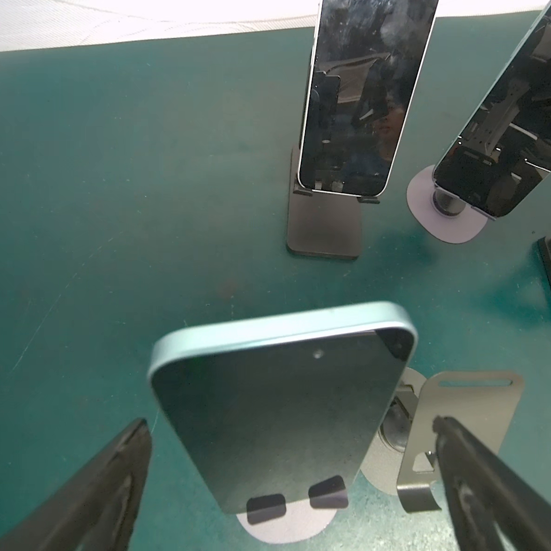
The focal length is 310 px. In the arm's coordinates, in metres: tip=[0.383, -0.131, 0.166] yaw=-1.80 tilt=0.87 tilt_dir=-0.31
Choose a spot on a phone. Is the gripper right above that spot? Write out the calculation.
Phone: at (275, 408)
Spot straight below the gripper: (285, 437)
Offset right in the picture ≈ -0.004 m
Offset up in the picture ≈ 0.009 m
Picture right, in the arm's axes = (cos(yaw), sin(yaw)) = (cos(-1.80), sin(-1.80)) = (-0.227, -0.974)
Picture up, in the arm's axes = (-sin(yaw), cos(yaw)) = (0.974, -0.227)
Move = offset right × picture right + offset up × picture up = -0.004 × (-0.227, -0.974) + 0.009 × (0.974, -0.227) = (0.010, 0.002) m
New position = tip + move = (0.383, -0.131) + (0.010, 0.002) = (0.393, -0.129) m
Length of the move = √(0.010² + 0.002²) = 0.010 m
Lined up (within 0.02 m)? 0.010 < 0.02, so yes
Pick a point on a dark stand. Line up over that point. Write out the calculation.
Dark stand: at (324, 228)
Spot straight below the gripper: (285, 437)
Offset right in the picture ≈ 0.049 m
Offset up in the picture ≈ 0.151 m
Picture right, in the arm's axes = (cos(yaw), sin(yaw)) = (cos(-1.80), sin(-1.80)) = (-0.227, -0.974)
Picture up, in the arm's axes = (-sin(yaw), cos(yaw)) = (0.974, -0.227)
Move = offset right × picture right + offset up × picture up = 0.049 × (-0.227, -0.974) + 0.151 × (0.974, -0.227) = (0.136, -0.082) m
New position = tip + move = (0.383, -0.131) + (0.136, -0.082) = (0.519, -0.213) m
Length of the move = √(0.136² + (-0.082)²) = 0.159 m
Lined up before the move (within 0.02 m)? 0.159 ≥ 0.02, so no
